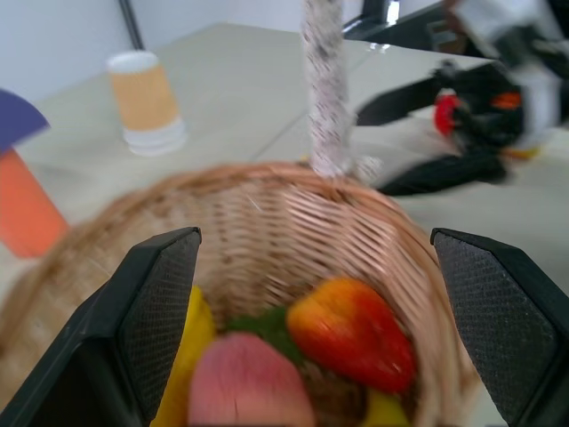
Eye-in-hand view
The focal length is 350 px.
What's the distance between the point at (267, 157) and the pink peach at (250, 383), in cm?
27.8
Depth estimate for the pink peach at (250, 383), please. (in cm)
15.1
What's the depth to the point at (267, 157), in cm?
39.3
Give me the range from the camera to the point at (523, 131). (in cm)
21.1
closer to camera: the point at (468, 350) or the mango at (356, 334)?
point at (468, 350)
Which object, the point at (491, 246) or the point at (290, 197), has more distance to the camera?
point at (290, 197)
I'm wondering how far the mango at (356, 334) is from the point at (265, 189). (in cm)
9.8
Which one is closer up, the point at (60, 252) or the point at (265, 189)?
point at (60, 252)
